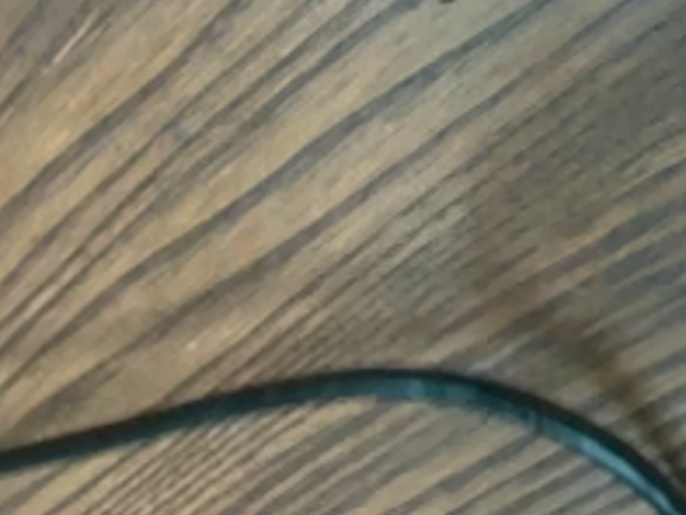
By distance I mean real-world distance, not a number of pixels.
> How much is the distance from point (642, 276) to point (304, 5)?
About 2.4 in apart.
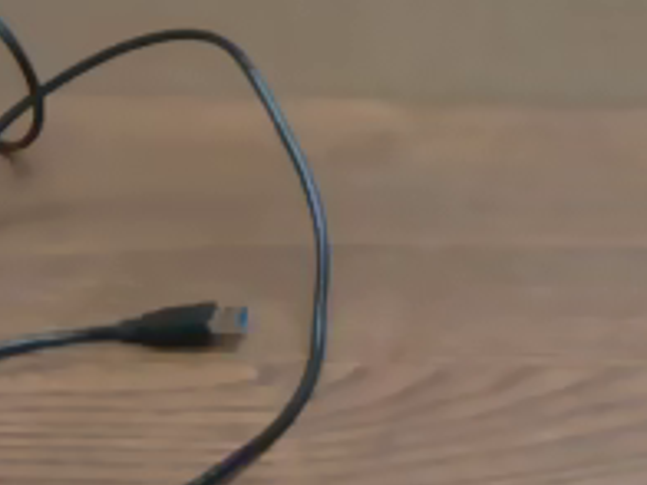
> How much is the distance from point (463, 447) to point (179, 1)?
About 13.8 in apart.
